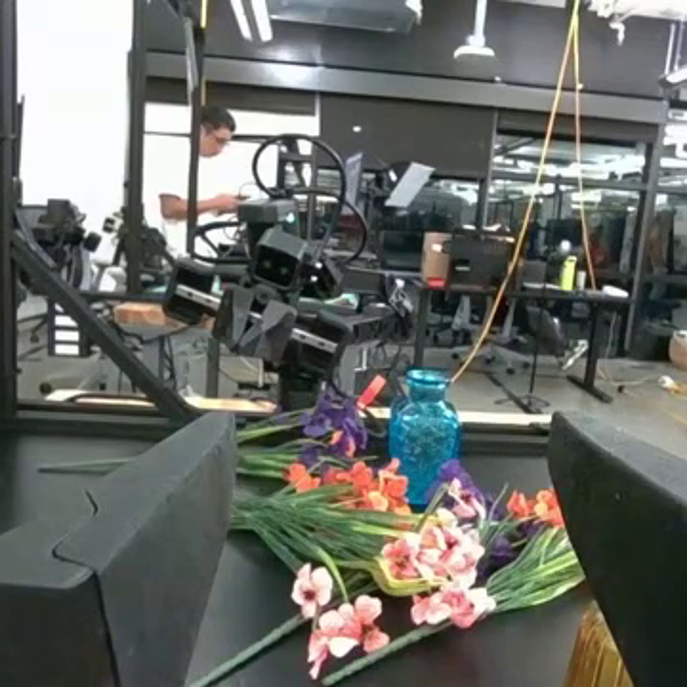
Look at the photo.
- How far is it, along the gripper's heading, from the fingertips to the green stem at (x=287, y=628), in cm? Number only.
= 21.5
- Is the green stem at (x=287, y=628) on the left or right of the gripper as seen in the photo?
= left
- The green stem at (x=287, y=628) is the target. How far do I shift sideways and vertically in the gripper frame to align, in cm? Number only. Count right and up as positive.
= (-5.1, -26.4)
